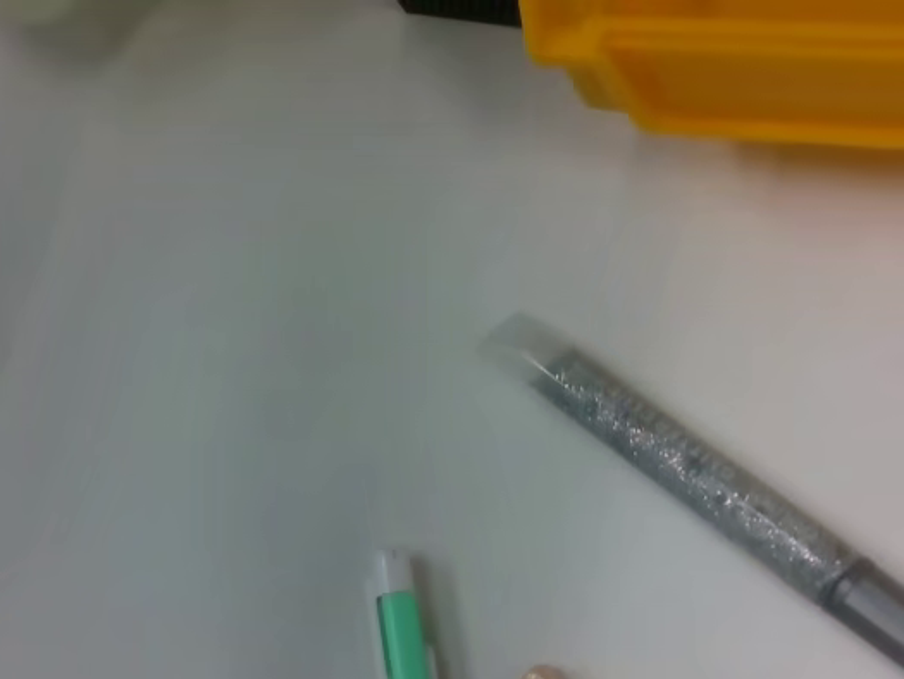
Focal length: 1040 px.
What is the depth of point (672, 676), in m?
0.23
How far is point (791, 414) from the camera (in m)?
0.23
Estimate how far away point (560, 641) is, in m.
0.24
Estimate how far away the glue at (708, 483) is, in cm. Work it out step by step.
Physical size ≈ 1.4 cm
Endpoints: (689, 510), (728, 457)
Size in the image = √((728 - 689)² + (510 - 457)²) = 66 px
Distance = focal length × physical size / size in the image = 1040 × 1.4 / 66 = 22.1 cm
